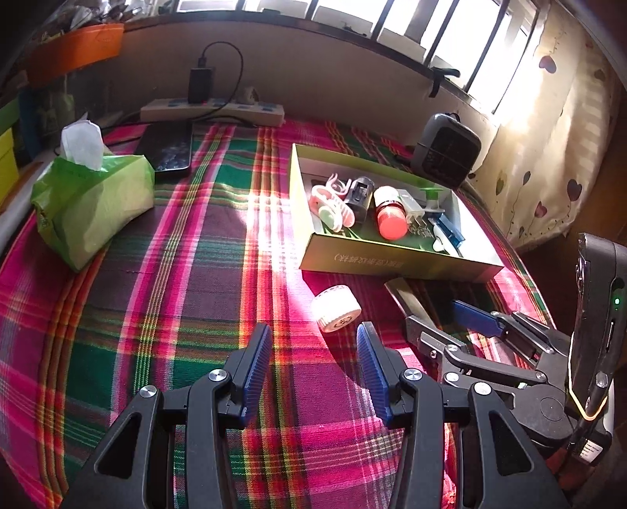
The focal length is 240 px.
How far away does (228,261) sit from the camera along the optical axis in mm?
161

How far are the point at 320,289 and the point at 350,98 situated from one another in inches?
17.81

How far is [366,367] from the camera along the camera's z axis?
98 mm

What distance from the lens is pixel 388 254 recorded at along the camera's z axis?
169 mm

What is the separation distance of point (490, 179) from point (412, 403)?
0.712 m

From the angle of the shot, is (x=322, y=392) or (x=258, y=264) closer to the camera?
(x=322, y=392)

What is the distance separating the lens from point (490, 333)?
0.151 metres

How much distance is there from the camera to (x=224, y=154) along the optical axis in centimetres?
24.7

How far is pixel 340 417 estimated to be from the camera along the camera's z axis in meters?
0.116

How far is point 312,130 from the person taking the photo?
1.254ft

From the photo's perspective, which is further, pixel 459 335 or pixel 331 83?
pixel 331 83

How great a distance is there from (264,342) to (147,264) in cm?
10.4

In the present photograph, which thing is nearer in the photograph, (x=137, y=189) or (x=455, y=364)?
(x=455, y=364)

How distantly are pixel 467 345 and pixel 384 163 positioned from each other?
0.324 meters

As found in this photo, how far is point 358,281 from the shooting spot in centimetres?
18.4

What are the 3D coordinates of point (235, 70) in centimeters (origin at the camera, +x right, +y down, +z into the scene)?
(-14.7, -37.5, 33.2)

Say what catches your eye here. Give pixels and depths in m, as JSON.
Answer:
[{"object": "white bottle", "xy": [336, 308], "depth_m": 0.134}]

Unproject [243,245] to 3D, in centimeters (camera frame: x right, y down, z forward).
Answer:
(-5.1, -1.5, 17.4)
